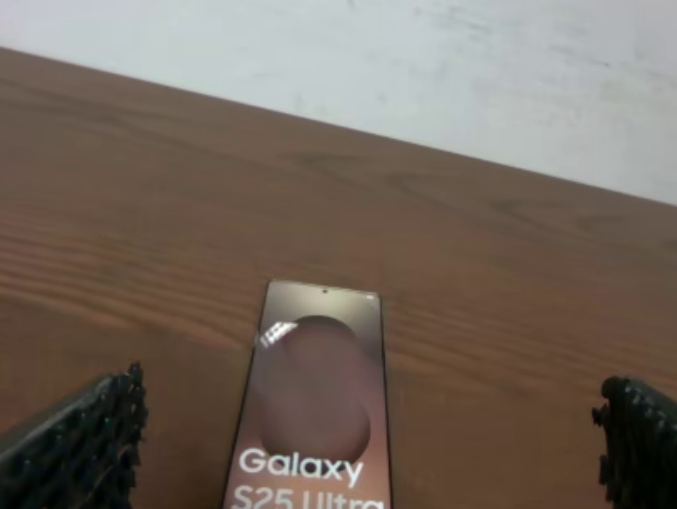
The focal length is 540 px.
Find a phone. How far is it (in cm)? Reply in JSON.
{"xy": [309, 458], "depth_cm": 25.6}
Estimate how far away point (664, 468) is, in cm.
7.6
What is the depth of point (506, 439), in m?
0.306
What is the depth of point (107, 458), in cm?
8.2
